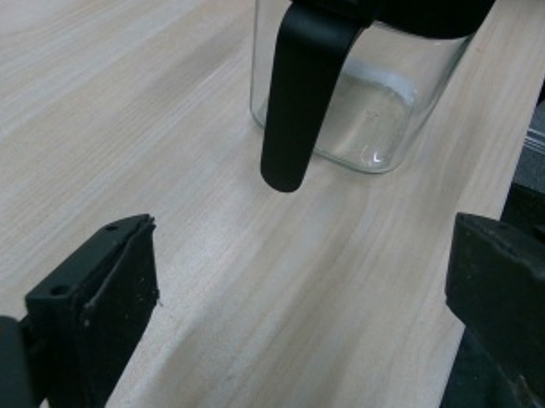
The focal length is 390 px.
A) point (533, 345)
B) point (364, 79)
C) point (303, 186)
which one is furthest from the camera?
point (303, 186)

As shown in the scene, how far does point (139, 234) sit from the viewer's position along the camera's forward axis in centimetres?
8.6

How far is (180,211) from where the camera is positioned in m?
0.149

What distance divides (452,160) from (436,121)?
0.025 m

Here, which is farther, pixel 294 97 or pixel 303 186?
pixel 303 186

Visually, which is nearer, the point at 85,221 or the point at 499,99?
the point at 85,221

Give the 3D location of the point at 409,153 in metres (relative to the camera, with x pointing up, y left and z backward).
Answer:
(0.023, -0.063, -0.179)

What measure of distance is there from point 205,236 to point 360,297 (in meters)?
0.060

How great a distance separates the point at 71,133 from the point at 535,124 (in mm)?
1060

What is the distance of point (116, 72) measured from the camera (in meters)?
0.187

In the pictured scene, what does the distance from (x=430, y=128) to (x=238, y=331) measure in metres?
0.134

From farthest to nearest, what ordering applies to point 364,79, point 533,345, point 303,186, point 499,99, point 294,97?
1. point 499,99
2. point 303,186
3. point 364,79
4. point 294,97
5. point 533,345

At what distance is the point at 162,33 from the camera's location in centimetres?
20.9

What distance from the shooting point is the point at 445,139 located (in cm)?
18.6

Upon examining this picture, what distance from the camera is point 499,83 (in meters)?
0.214

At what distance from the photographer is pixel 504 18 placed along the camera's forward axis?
0.253 meters

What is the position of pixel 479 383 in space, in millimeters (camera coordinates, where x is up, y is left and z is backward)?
(-86, -99, -186)

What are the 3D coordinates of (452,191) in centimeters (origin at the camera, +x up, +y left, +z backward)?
(0.5, -7.8, -16.9)

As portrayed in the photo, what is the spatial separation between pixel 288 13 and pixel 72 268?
8.0 cm

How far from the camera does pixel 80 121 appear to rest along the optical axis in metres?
0.168

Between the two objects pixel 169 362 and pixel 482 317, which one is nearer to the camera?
pixel 482 317

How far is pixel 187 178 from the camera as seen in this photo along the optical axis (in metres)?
0.158

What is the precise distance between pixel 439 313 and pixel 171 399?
93 millimetres
